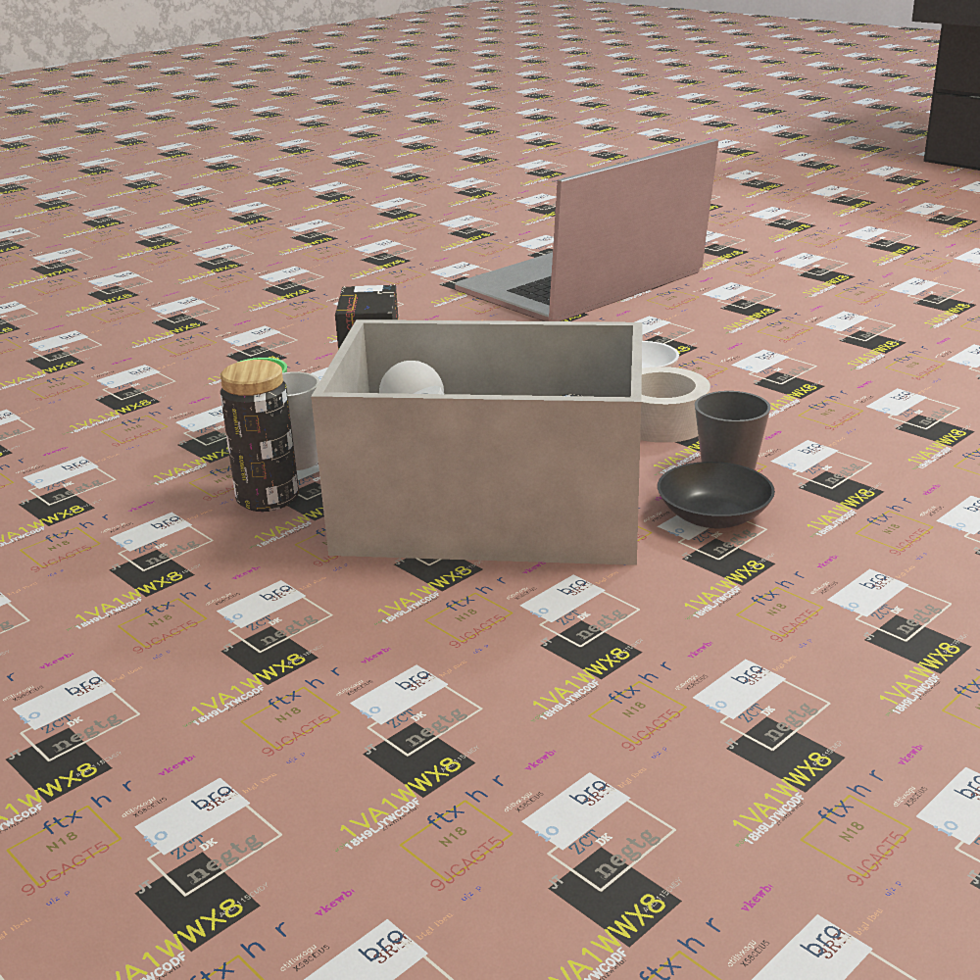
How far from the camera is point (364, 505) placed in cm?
117.9

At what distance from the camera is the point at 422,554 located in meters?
1.20

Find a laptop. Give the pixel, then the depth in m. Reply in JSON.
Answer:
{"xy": [612, 236], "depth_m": 1.759}

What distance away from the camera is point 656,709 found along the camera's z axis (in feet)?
3.23

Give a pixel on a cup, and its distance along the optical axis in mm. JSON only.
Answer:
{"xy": [731, 434], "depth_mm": 1279}

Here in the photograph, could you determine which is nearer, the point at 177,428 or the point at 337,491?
the point at 337,491

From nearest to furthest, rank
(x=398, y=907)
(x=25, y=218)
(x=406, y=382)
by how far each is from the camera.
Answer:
(x=398, y=907), (x=406, y=382), (x=25, y=218)

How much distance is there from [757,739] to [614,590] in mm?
233

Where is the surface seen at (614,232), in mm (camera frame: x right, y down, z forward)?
(178, -366, 1759)

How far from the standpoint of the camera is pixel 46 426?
1501 millimetres

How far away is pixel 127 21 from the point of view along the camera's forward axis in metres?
4.11

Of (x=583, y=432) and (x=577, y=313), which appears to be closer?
(x=583, y=432)

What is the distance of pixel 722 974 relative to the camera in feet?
2.48

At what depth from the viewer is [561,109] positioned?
10.165 feet

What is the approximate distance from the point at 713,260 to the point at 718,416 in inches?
28.17

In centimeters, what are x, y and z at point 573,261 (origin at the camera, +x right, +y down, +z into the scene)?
(11.7, -32.0, 172.6)

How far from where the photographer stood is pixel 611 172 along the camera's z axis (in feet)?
5.58

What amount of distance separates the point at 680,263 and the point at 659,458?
61.4 cm

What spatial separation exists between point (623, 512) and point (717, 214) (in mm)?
1223
